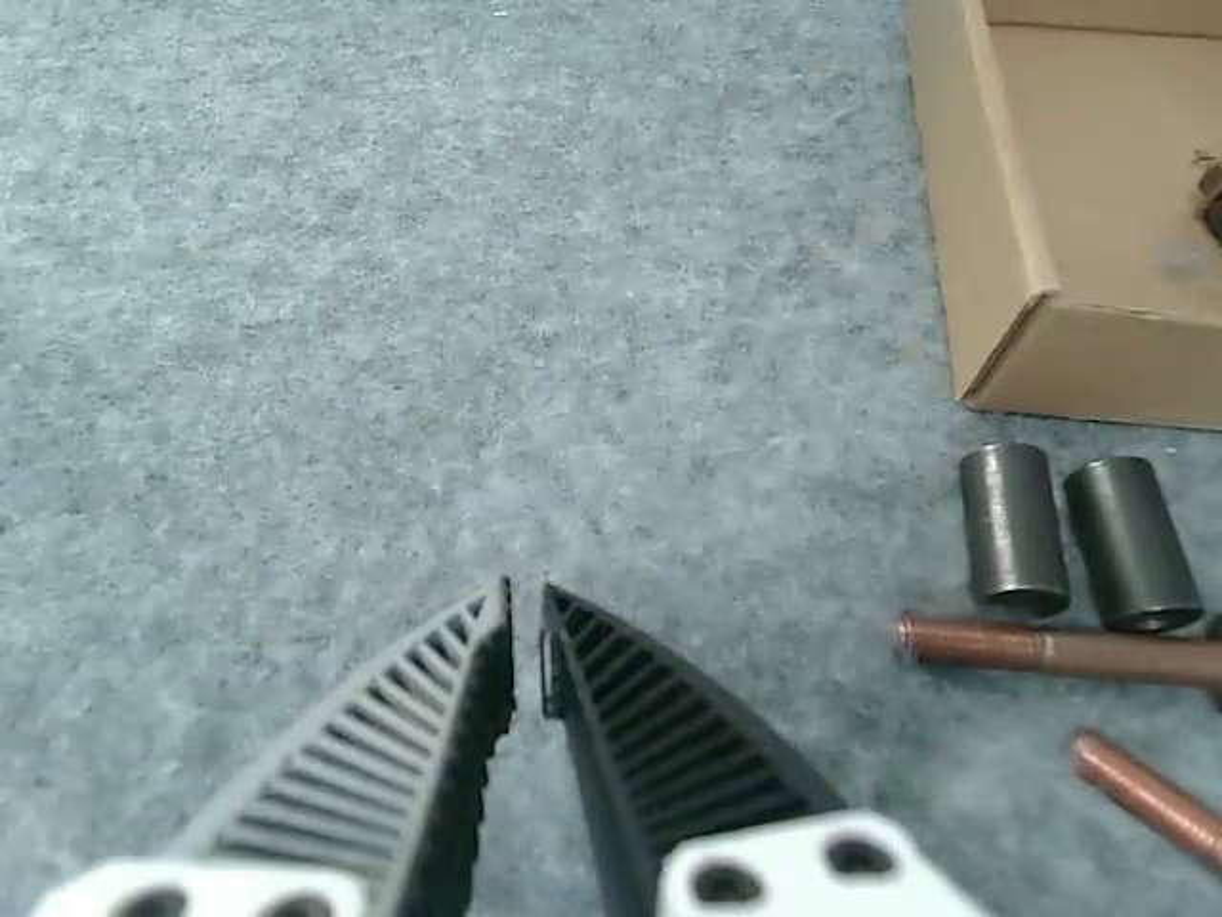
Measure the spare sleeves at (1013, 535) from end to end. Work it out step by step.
Actual size ≈ 3.4 cm
Edge pixels: (1005, 444), (1021, 610)
Size in the image = √((1021 − 1005)² + (610 − 444)²) = 167 px
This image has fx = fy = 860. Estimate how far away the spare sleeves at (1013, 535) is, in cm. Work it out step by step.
Depth = focal length × actual size ÷ size in the image = 860 × 3.4 ÷ 167 = 17.5 cm
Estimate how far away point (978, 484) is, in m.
0.180
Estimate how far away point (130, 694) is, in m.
0.172
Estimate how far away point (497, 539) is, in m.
0.186
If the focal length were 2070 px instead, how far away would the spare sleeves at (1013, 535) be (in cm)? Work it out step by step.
Depth = focal length × actual size ÷ size in the image = 2070 × 3.4 ÷ 167 = 42.1 cm
